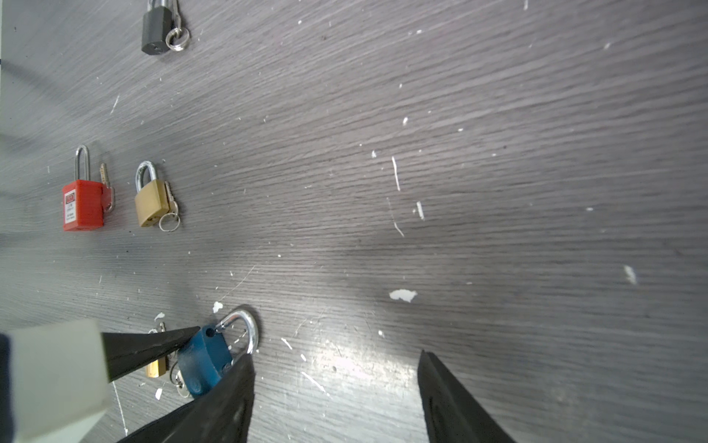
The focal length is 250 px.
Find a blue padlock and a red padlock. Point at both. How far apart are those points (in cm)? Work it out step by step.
Blue padlock: pixel (205, 359), depth ≈ 16.6 cm
Red padlock: pixel (89, 200), depth ≈ 25.8 cm
Offset in the image plane ≈ 20.0 cm
Depth offset = 25.8 - 16.6 = 9.2 cm
Straight-line distance = sqrt(offset in the image plane^2 + depth offset^2) = sqrt(20.0^2 + 9.2^2) = 22.0 cm
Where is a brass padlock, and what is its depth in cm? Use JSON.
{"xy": [151, 199], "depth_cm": 20.7}
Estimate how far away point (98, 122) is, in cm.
27.9
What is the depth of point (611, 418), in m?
0.089
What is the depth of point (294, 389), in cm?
15.0
